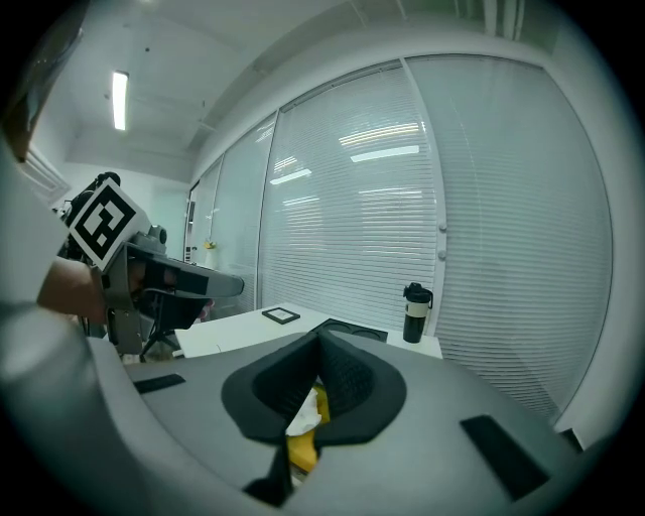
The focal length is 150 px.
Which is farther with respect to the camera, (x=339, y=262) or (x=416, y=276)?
(x=339, y=262)

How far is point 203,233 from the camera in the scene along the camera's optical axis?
5.844 ft

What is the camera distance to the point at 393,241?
594 mm

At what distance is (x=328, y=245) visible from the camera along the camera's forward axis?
0.756 meters

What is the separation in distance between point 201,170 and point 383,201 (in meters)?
3.284

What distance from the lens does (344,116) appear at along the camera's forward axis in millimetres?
719

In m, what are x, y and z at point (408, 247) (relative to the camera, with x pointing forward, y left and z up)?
(0.561, -0.344, 0.029)

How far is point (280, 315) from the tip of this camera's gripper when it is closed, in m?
0.601

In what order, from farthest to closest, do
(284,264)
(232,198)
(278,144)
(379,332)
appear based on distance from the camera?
1. (232,198)
2. (278,144)
3. (284,264)
4. (379,332)

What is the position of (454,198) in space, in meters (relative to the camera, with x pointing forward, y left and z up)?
(0.464, -0.512, 0.222)

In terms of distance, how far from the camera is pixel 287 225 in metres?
0.909

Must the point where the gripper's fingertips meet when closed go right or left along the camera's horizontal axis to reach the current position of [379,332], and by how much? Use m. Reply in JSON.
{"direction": "right", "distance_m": 0.172}

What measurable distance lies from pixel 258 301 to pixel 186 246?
2.952 m

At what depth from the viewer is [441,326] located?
18.67 inches

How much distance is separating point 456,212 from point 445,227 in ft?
0.262

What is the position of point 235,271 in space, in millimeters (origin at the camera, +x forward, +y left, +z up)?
(1235, 770, -149)

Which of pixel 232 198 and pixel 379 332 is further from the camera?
pixel 232 198

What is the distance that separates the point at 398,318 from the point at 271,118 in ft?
6.031

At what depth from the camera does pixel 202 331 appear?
1.377 feet

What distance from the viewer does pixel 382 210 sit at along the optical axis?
61.8cm

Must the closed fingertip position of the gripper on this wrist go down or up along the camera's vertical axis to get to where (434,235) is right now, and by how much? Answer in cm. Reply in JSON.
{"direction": "up", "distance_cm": 12.8}

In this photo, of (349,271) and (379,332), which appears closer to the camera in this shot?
(379,332)

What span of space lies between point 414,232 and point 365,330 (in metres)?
0.417

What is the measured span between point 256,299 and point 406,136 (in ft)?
4.353

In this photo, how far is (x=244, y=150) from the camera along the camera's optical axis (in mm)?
1313

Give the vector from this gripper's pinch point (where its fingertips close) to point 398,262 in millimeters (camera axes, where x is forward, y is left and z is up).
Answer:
(474, -316, 22)

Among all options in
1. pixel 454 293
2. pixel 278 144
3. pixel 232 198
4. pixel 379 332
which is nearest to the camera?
pixel 379 332
